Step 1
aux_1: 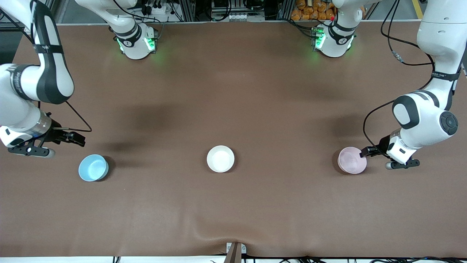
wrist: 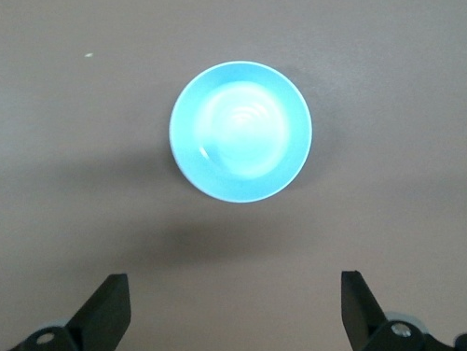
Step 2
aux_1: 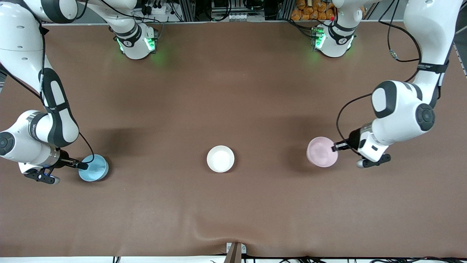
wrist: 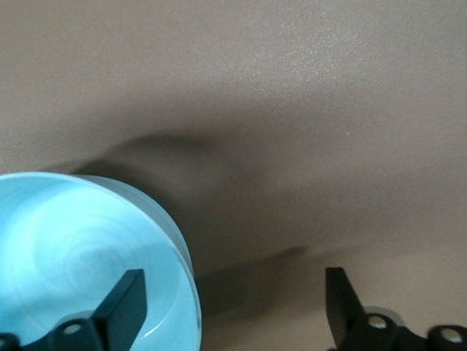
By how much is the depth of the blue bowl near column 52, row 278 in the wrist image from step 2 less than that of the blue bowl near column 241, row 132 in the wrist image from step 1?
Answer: 0.164m
